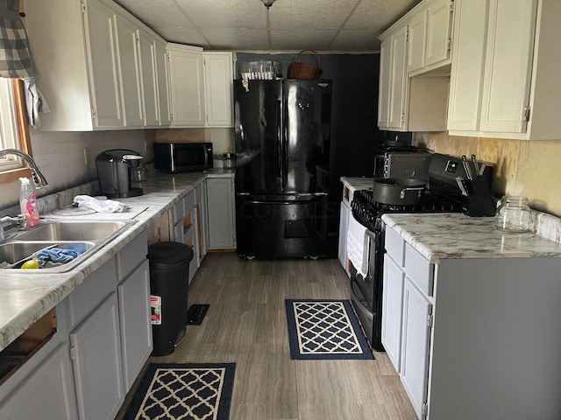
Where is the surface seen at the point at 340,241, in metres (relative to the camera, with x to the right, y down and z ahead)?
(0.59, 0.31, 4.05)

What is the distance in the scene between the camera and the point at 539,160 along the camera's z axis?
2041 mm

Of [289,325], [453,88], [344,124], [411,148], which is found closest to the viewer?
[453,88]

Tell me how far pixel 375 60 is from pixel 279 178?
173 cm

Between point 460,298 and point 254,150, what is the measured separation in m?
2.79

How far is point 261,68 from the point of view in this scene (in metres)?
4.19

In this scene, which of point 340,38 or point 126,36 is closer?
point 126,36

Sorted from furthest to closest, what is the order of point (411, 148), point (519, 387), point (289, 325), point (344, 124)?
point (344, 124)
point (411, 148)
point (289, 325)
point (519, 387)

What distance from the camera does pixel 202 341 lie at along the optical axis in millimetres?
2746

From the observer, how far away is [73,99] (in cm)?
237

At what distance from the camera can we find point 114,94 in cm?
272

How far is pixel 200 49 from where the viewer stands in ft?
14.1

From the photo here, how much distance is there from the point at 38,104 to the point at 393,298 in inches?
87.1

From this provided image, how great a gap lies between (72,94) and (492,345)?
249cm

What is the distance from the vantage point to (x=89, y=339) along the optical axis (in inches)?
62.8

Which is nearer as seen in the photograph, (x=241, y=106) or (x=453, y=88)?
(x=453, y=88)

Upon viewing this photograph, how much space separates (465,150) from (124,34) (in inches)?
99.5

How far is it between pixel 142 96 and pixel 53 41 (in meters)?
1.00

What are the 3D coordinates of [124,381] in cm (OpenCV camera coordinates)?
(-74, 82, 198)

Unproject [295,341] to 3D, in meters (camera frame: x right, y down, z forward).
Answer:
(0.10, 0.87, 2.74)

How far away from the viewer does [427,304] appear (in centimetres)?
177

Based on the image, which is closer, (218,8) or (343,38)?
(218,8)

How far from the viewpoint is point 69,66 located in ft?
7.66
